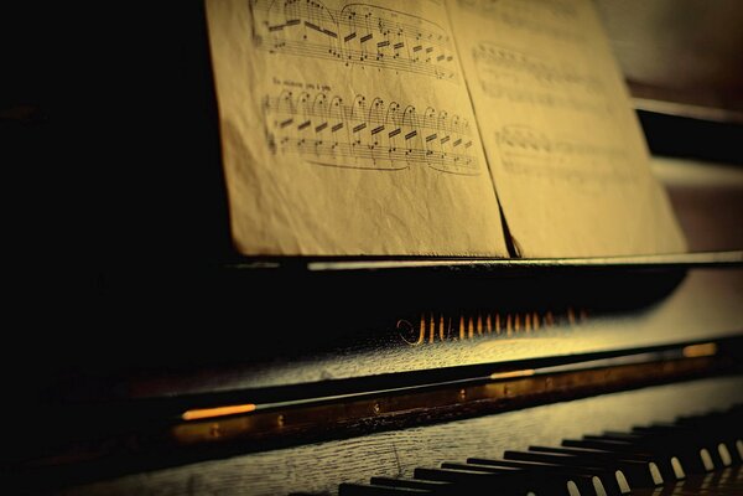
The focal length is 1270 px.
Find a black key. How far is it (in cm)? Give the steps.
Location: (621, 461)
Edge pixels: (529, 447), (661, 476)
Apparent size = √((661 − 529)² + (476 − 447)²) = 135 px
Real size ≈ 8.4 cm
Depth = focal length × real size / apparent size = 1270 × 8.4 / 135 = 79.0 cm
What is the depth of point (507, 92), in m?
0.91
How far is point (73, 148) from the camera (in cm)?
75.2
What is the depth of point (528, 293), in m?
0.91
